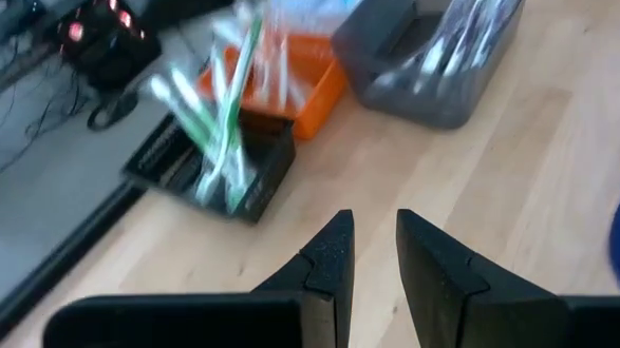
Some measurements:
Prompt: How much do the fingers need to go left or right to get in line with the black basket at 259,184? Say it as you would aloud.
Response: left: three inches

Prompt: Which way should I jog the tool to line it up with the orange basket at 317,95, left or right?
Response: left

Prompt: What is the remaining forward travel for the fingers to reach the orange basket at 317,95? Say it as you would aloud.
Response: nine inches

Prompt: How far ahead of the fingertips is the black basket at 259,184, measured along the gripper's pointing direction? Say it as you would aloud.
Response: seven inches

